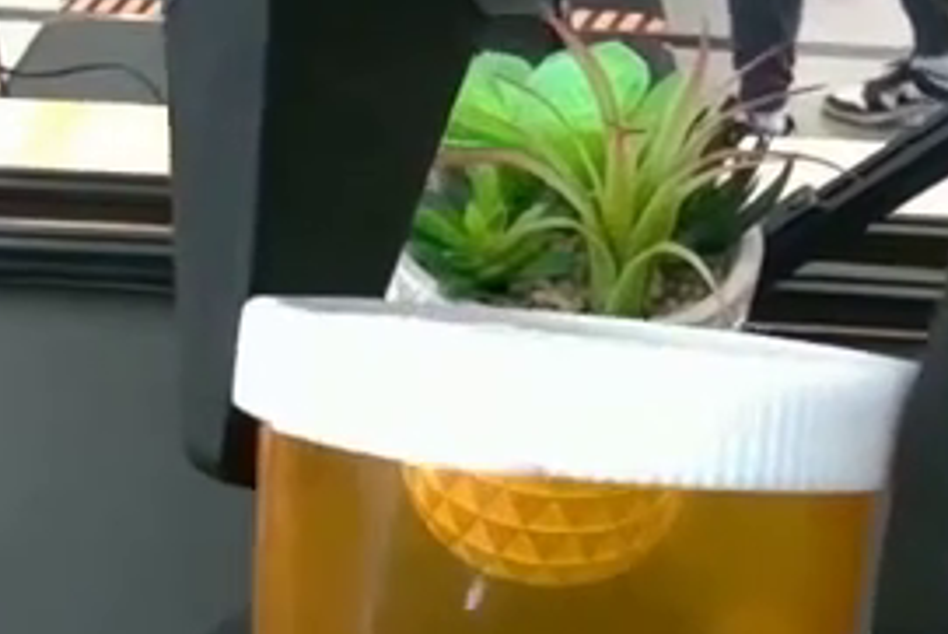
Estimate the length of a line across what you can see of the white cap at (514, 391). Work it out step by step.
Real span ~ 3.7 cm
Endpoints: (236, 364), (894, 430)
Apparent span = sqrt((894 - 236)**2 + (430 - 364)**2) = 661 px
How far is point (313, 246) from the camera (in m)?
0.092
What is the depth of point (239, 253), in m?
0.085
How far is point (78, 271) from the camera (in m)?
0.550
